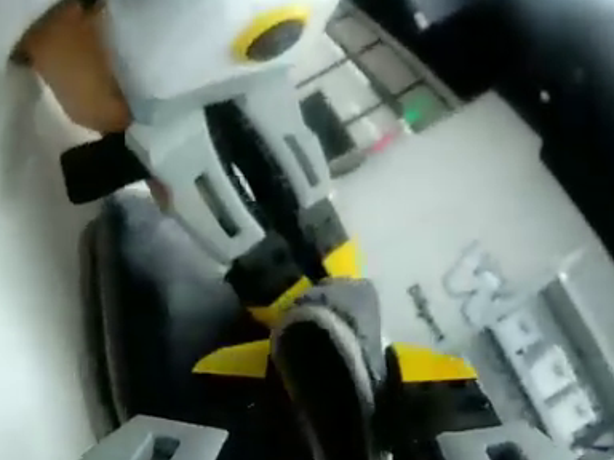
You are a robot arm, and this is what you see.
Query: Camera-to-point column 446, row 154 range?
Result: 9.5 ft.
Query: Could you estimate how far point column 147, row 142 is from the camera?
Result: 0.4 ft.
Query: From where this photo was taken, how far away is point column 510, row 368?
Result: 7.2 ft.
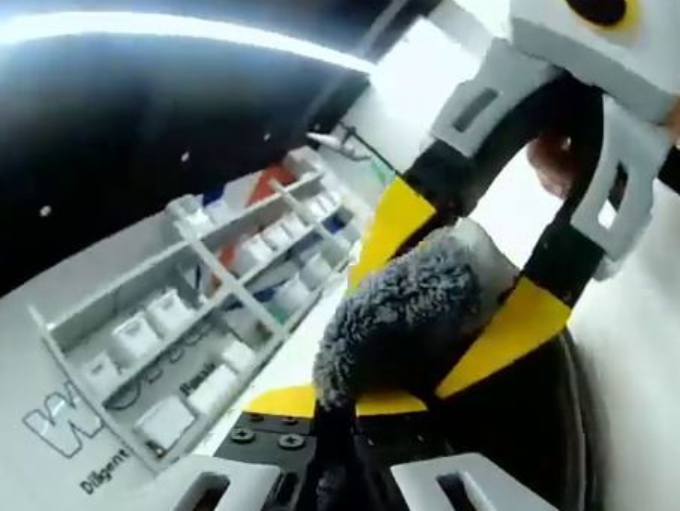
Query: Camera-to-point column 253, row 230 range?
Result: 13.2 ft.
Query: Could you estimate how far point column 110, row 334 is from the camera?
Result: 7.0 ft.
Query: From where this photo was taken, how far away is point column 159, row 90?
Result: 7.0 ft.
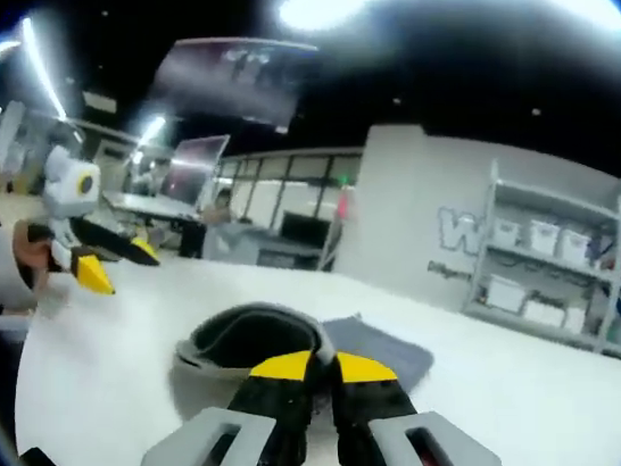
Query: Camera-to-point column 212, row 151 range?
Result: 2.1 ft.
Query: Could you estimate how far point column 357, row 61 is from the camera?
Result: 7.1 ft.
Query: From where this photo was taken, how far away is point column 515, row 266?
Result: 6.1 ft.
